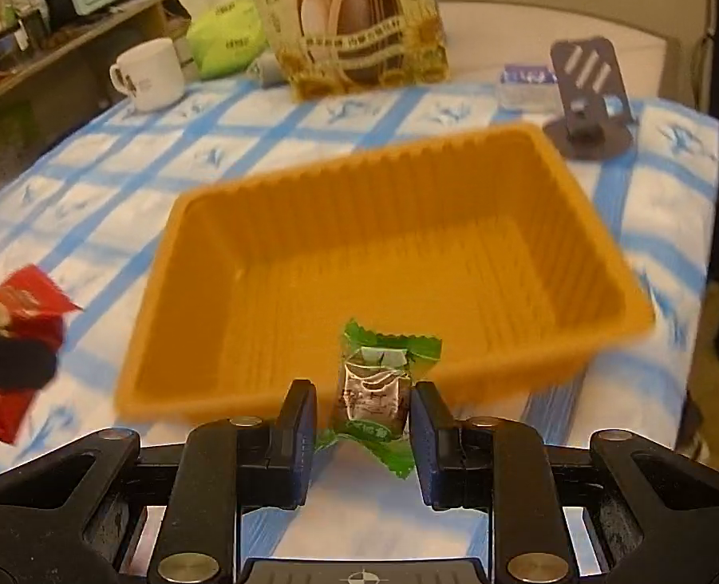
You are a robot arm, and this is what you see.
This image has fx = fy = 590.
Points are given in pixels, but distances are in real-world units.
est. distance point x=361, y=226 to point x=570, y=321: 17.8 centimetres.
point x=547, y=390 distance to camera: 32.5 centimetres.
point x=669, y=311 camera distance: 35.2 centimetres.
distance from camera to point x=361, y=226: 44.8 centimetres.
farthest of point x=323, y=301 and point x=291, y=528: Point x=323, y=301.
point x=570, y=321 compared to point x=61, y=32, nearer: Point x=570, y=321.
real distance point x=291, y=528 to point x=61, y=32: 139.7 centimetres.
